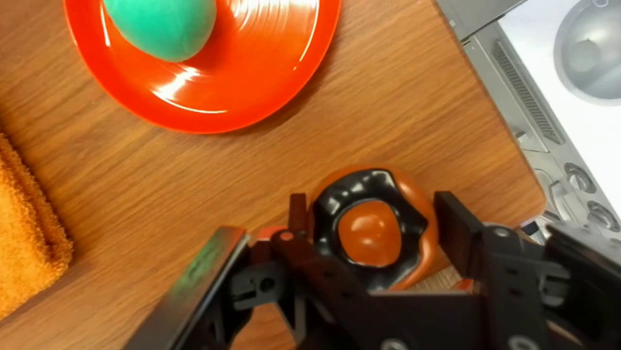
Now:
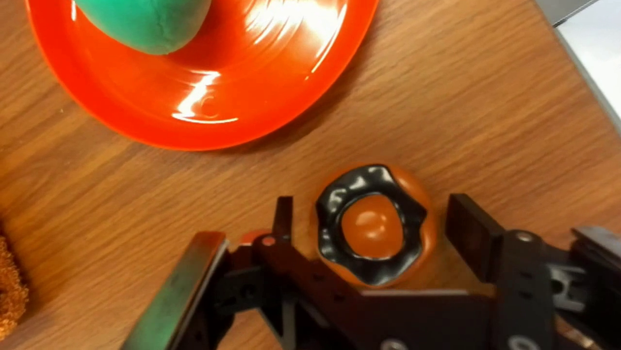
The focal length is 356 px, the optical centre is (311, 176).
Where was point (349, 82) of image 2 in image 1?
[317, 82]
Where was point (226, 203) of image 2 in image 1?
[227, 172]
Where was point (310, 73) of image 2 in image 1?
[290, 72]
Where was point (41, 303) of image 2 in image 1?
[83, 252]
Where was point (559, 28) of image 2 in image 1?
[498, 22]
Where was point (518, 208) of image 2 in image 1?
[436, 171]
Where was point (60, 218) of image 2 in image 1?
[96, 186]
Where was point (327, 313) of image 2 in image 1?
on the gripper
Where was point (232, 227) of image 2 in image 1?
[233, 191]
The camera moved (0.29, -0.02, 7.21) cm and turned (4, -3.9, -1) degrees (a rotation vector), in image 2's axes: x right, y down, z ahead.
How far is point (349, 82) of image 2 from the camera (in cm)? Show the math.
Match in image 1: (317, 82)
Lens distortion: small
With the camera's turn undone = (317, 82) rotated by (-4, 3.9, 1) degrees = (342, 108)
Shift in y = 108 - 82 = 26 px
Pixels from centre = 108 - 176 = -68 px
Depth = (focal length * move down - pixels from centre * move ahead) / shift = (356 * (-0.02) - (-68) * 7.21) / 26 = (-7.12 - (-490.28)) / 26 = 483.16 / 26 = 18.6 cm
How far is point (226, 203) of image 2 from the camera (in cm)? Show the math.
Match in image 1: (227, 172)
Lens distortion: small
With the camera's turn undone = (227, 172) rotated by (-4, 3.9, 1) degrees = (252, 196)
Shift in x = 252 - 226 = 26 px
Pixels from centre = 252 - 311 = -59 px
Depth = (focal length * move right - pixels from centre * move ahead) / shift = (356 * 0.29 - (-59) * 7.21) / 26 = (103.24 - (-425.39)) / 26 = 528.63 / 26 = 20.3 cm
